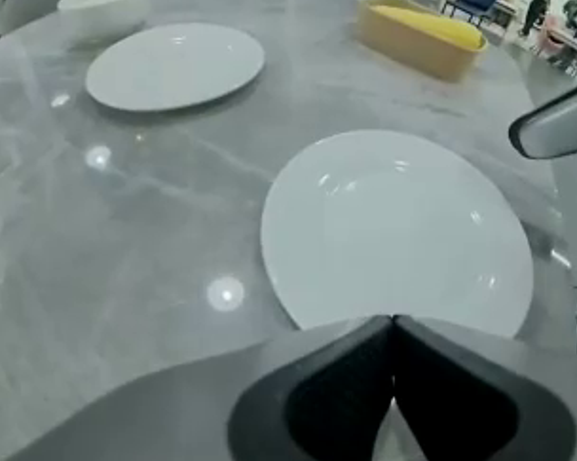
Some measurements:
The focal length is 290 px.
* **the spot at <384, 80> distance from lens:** 25.2 centimeters
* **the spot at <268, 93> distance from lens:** 22.5 centimeters
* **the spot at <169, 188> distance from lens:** 17.1 centimeters
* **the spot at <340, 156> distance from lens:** 17.8 centimeters
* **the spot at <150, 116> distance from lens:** 20.5 centimeters
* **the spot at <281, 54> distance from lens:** 26.6 centimeters
